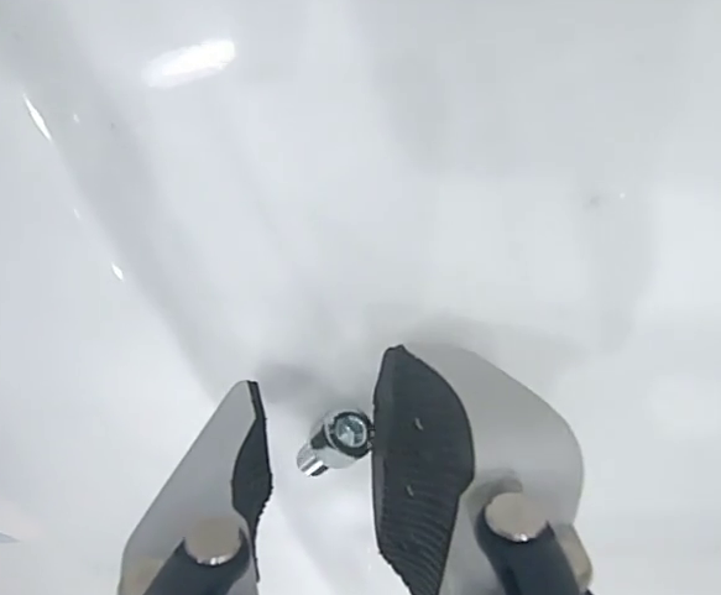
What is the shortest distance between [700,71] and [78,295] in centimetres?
13.4

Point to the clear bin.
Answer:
[700,78]

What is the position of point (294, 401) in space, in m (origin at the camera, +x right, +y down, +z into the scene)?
(-0.017, 0.027, 0.147)

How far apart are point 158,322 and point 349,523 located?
79mm

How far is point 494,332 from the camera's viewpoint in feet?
0.416

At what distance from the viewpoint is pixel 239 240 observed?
0.128 metres

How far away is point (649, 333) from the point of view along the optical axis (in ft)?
0.395

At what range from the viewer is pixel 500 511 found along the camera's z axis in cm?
8.5

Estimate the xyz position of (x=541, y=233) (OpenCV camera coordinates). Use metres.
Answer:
(0.034, -0.011, 0.114)

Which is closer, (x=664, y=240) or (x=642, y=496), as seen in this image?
(x=664, y=240)

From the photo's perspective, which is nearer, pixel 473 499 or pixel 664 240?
pixel 473 499

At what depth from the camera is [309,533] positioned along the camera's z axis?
17.2cm

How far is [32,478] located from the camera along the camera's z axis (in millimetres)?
181

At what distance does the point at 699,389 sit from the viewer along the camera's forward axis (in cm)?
12.5

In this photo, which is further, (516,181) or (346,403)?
(346,403)

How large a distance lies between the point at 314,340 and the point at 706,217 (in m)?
0.083

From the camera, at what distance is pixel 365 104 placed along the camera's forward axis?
108 millimetres

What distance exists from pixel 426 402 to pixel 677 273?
5.5 centimetres
